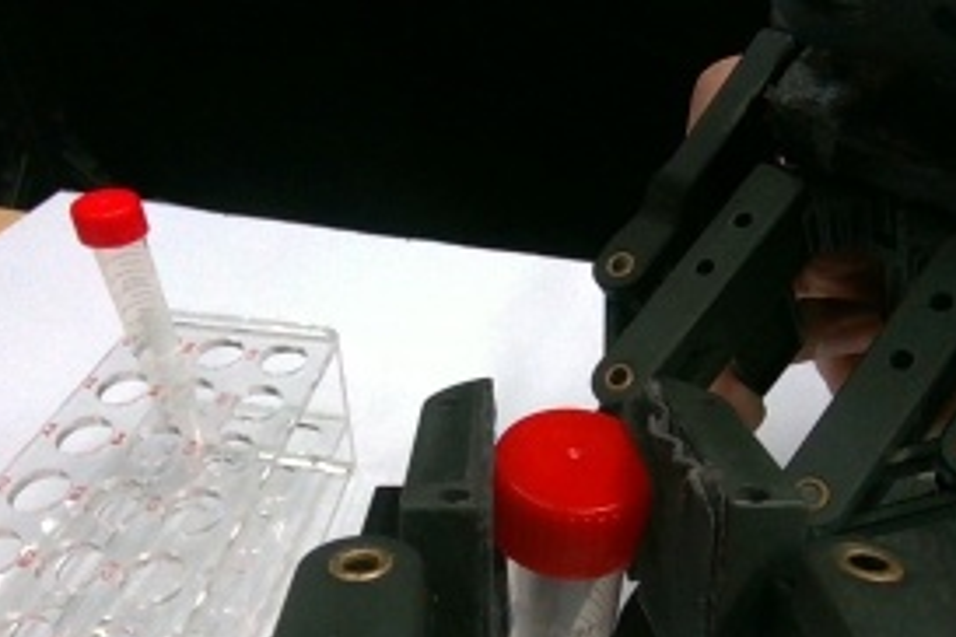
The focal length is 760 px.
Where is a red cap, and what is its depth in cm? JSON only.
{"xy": [106, 215], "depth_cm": 23.1}
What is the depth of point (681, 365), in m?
0.13
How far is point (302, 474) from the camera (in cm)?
32.4
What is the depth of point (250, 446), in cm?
23.9
